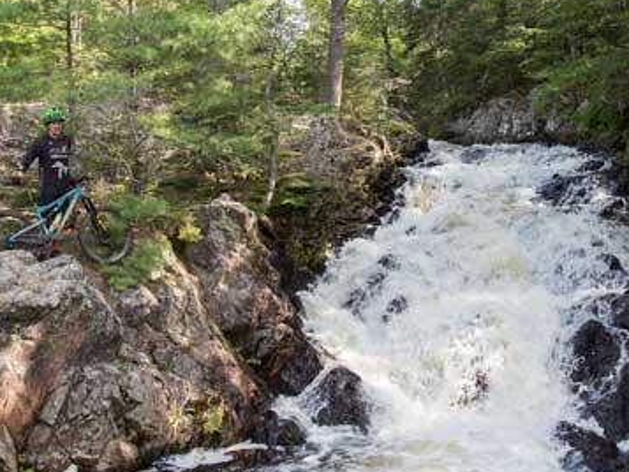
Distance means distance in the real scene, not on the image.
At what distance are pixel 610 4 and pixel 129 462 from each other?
42.3 feet

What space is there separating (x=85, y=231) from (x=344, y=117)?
26.2 ft

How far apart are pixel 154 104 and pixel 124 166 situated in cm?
141

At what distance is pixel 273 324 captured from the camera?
1292 centimetres

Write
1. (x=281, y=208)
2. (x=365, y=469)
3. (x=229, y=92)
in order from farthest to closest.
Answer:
(x=281, y=208), (x=229, y=92), (x=365, y=469)

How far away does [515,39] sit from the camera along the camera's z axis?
2267cm

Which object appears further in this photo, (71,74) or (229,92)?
(229,92)

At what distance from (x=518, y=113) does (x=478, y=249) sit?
10.2 meters

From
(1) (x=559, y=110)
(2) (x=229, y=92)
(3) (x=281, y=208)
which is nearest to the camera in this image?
(2) (x=229, y=92)

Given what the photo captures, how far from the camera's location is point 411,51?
27.5m

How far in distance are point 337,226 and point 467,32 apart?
12248 mm

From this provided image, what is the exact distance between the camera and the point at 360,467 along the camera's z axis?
406 inches

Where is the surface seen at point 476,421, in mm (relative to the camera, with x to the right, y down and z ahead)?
(2391, 2731, 11637)

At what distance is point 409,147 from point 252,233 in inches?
298

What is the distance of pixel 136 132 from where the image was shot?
11753 millimetres

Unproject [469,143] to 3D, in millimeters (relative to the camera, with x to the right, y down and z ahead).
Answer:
(4803, -2888, 23898)

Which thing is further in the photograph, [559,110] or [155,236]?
[559,110]

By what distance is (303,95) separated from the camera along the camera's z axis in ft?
57.7

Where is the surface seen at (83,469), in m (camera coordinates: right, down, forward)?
(-2.80, 2.81, 9.49)

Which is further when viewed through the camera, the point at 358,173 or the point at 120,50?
the point at 358,173

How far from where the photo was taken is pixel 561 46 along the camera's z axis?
23.3m

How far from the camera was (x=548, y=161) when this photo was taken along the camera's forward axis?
18480 mm

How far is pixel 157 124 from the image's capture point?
11432 mm
